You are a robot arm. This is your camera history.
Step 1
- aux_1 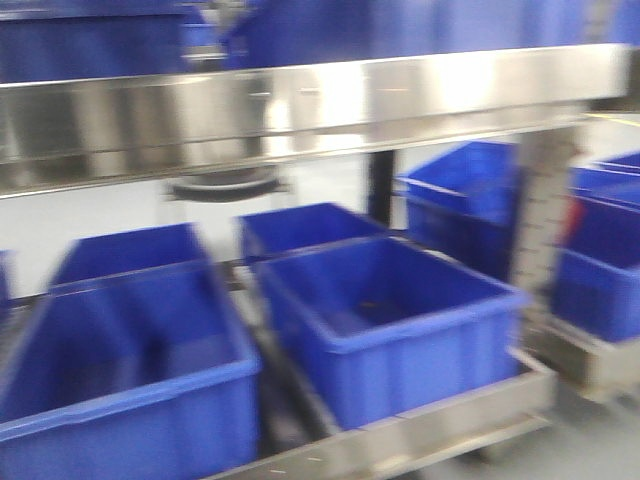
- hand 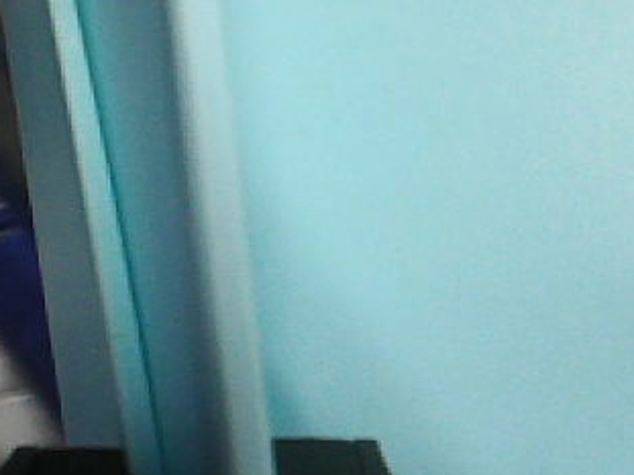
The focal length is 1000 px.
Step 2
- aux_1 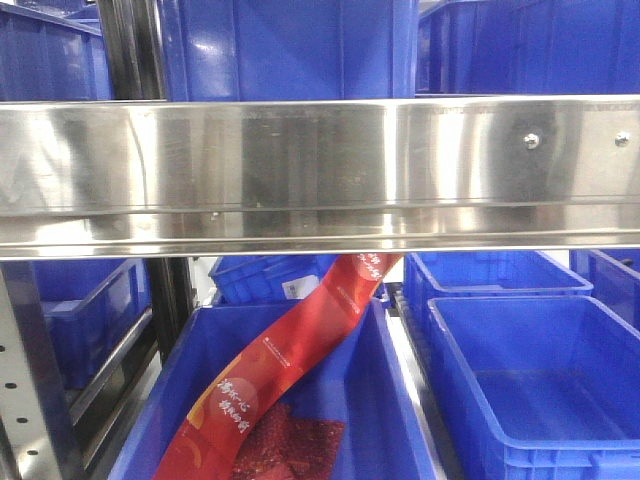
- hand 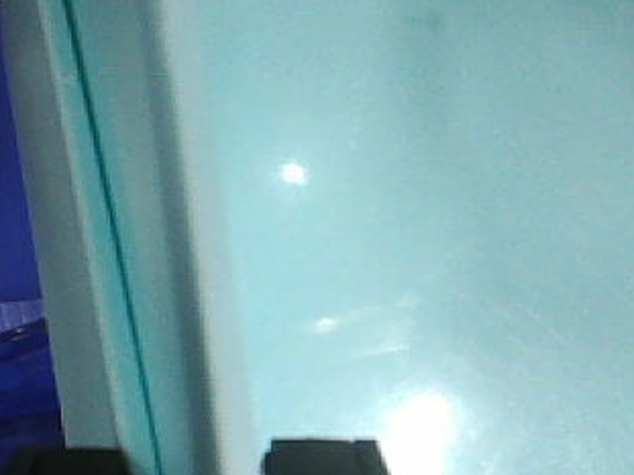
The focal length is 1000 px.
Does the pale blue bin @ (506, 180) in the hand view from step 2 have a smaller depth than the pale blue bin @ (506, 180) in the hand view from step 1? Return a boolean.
False
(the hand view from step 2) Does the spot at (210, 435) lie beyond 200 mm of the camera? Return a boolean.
False
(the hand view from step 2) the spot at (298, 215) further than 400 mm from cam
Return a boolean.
False
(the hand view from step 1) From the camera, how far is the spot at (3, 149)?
526 mm.
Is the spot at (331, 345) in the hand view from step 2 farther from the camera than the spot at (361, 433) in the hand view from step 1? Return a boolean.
True
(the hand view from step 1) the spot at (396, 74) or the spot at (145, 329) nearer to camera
The spot at (145, 329).
